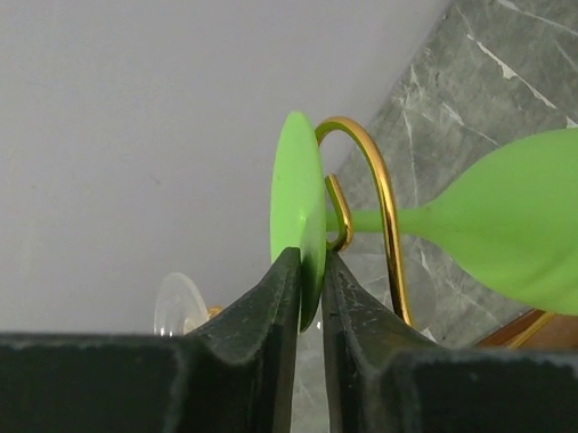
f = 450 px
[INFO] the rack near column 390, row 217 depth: 4.9 in.
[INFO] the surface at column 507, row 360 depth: 1.3 in.
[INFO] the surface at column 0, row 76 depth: 11.4 in.
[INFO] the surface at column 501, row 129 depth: 14.3 in.
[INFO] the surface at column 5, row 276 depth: 16.6 in.
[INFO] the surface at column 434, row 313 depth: 16.7 in.
